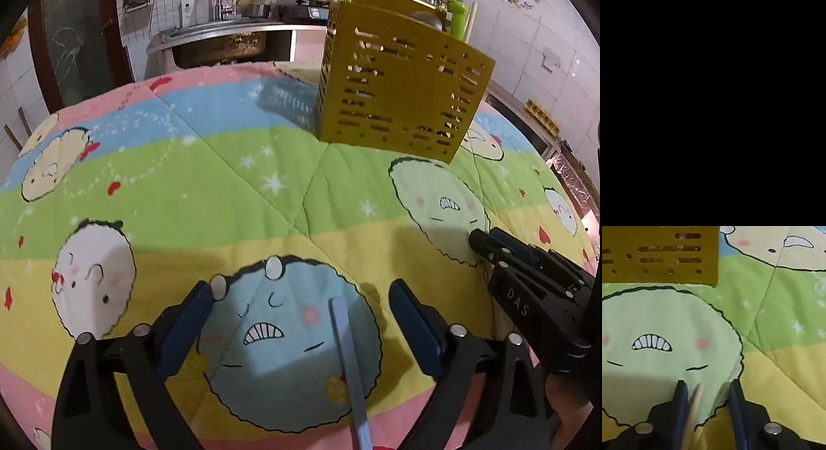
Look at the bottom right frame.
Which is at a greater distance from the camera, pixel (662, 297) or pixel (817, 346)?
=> pixel (662, 297)
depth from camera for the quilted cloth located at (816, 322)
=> about 153 millimetres
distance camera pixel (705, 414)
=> about 116 millimetres
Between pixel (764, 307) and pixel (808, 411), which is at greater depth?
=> pixel (764, 307)
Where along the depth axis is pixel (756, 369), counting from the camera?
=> about 133 millimetres
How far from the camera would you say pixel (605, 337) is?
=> about 141 millimetres
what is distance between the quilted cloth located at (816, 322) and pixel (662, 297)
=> about 118 millimetres
